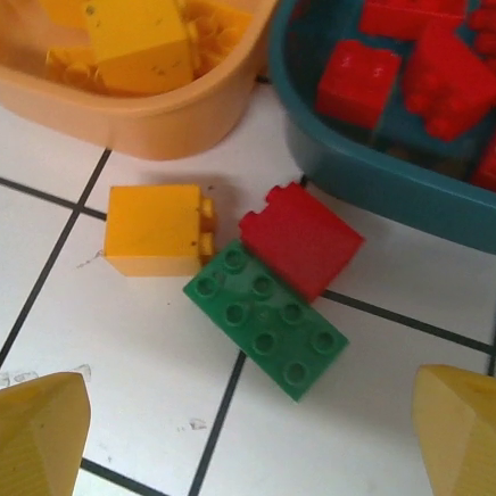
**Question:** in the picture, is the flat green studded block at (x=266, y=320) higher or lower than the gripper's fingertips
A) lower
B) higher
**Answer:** B)

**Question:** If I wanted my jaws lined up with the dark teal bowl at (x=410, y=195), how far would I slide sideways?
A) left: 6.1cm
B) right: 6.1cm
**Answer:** B)

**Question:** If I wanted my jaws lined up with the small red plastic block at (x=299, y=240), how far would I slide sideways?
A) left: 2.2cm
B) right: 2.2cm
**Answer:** B)

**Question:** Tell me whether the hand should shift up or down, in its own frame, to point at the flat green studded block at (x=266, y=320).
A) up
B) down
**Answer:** B)

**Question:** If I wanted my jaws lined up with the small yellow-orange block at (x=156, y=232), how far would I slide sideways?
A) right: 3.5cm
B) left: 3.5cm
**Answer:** B)

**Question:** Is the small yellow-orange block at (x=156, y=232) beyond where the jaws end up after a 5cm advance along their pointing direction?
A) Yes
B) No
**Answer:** A)

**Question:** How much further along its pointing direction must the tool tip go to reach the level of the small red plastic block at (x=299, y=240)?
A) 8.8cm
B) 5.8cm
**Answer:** A)

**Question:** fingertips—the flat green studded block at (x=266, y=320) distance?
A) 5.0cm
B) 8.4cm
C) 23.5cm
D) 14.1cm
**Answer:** B)

